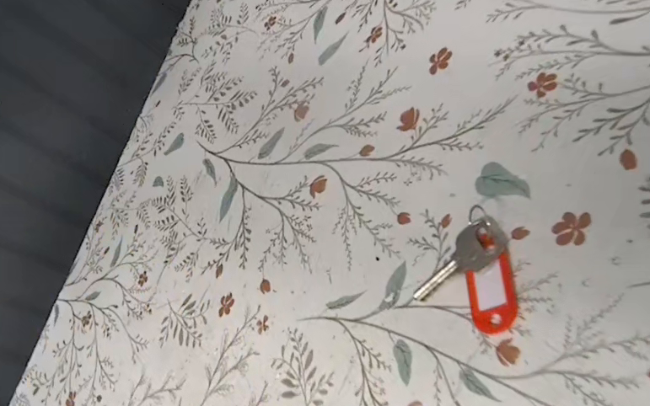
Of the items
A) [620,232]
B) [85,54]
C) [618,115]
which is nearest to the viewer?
[620,232]

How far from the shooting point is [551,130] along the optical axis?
30.1 cm

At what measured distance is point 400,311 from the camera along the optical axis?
1.023 feet

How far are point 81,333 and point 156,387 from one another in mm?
157

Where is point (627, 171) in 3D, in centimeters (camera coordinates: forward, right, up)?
(26.9, 13.3, 1.3)

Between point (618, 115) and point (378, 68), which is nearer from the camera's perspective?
point (618, 115)

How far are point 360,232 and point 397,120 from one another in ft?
0.244

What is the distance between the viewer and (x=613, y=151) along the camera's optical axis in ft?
0.908

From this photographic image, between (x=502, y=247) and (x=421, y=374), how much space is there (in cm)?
7.2

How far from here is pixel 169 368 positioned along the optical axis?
421mm

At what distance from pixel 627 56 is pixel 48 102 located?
1.925 ft

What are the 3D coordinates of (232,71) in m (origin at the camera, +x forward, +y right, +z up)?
(0.543, -0.092, 0.118)

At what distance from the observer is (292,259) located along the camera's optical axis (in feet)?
1.256

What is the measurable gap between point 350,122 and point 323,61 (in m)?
0.075

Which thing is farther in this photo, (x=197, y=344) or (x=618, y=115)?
(x=197, y=344)

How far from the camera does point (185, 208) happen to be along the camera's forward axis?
498 mm

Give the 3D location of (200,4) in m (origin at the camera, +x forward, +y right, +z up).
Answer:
(0.654, -0.148, 0.213)

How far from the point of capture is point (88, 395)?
47.7 cm

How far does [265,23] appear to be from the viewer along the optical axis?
0.538 metres

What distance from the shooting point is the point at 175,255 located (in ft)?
1.568

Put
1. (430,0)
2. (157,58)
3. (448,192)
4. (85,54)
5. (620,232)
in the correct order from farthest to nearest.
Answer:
(157,58), (85,54), (430,0), (448,192), (620,232)

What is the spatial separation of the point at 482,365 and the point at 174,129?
1.338ft

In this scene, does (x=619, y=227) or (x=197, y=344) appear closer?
(x=619, y=227)
